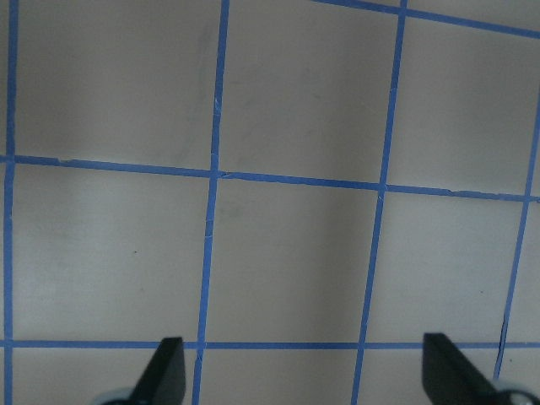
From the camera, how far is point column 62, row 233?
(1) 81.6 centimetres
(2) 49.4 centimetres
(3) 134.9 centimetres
(2)
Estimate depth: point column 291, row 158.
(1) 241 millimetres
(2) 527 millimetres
(2)
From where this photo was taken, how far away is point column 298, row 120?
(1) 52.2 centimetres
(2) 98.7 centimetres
(1)
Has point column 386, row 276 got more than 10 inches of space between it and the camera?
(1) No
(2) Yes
(2)
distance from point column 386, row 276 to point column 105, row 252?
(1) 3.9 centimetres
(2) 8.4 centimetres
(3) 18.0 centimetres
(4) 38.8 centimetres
(4)
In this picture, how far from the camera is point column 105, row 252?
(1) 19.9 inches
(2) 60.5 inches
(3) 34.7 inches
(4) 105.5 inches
(1)
